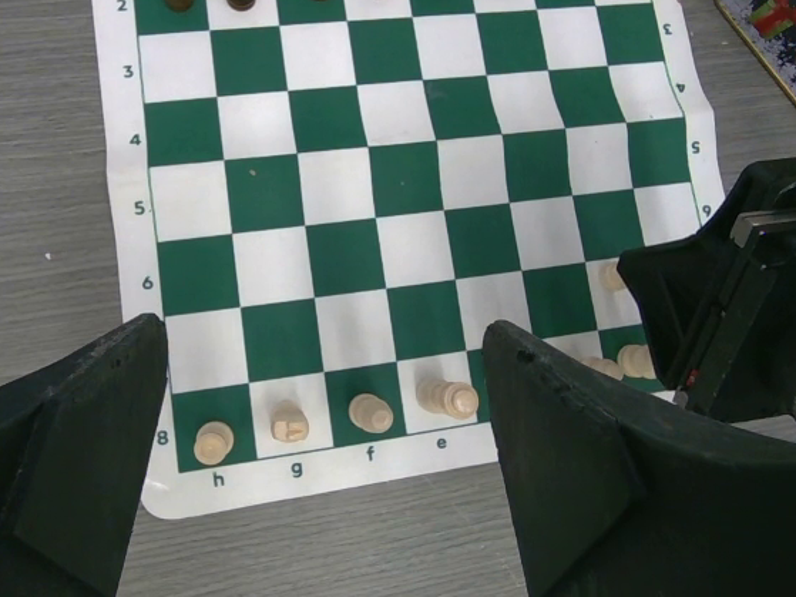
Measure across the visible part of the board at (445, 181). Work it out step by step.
Real size ≈ 33.1 cm
Endpoints: (113, 218), (713, 152)
Apparent size = √((713 − 113)² + (218 − 152)²) = 604 px
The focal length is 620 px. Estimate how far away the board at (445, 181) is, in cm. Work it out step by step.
Depth = focal length × real size ÷ apparent size = 620 × 33.1 ÷ 604 = 34.0 cm
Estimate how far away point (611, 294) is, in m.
0.330
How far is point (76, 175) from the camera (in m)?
0.304
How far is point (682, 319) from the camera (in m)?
0.251
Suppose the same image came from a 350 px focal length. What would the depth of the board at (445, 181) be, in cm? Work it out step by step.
Depth = focal length × real size ÷ apparent size = 350 × 33.1 ÷ 604 = 19.2 cm
